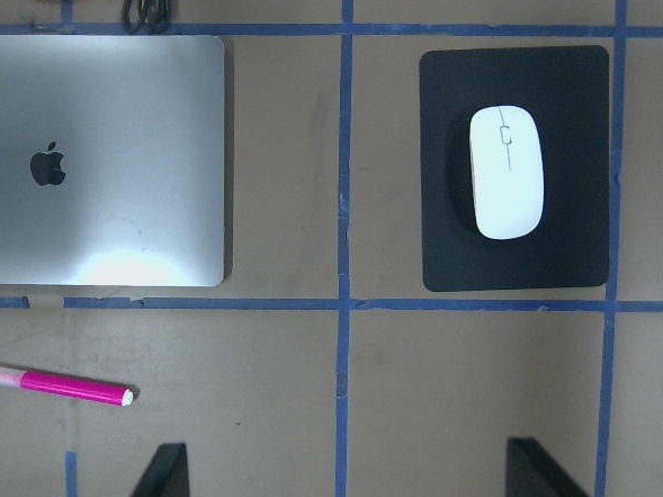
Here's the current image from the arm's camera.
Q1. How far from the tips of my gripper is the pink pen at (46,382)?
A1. ~393 millimetres

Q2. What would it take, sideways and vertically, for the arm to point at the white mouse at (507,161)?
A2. 155 millimetres to the right / 111 millimetres up

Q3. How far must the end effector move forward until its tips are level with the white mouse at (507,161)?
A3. ~290 millimetres

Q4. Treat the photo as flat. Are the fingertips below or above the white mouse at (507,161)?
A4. below

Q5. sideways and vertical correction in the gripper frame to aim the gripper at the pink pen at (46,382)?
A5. 243 millimetres to the left / 82 millimetres down

